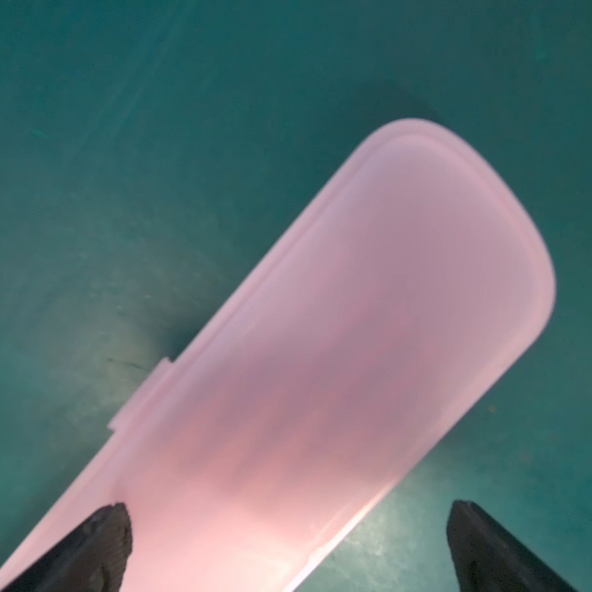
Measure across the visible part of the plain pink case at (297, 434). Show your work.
Physical span ≈ 8.3 cm
Opposite edges: (194, 339), (374, 504)
Apparent span = sqrt((374 - 194)^2 + (504 - 339)^2) = 244 px
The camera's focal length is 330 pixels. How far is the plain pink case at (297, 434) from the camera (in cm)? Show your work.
Depth = focal length * physical span / apparent span = 330 * 8.3 / 244 = 11.2 cm
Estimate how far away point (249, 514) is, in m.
0.113
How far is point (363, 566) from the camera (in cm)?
12.4
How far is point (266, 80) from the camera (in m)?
0.092
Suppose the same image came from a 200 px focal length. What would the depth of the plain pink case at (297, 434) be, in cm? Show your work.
Depth = focal length * physical span / apparent span = 200 * 8.3 / 244 = 6.8 cm
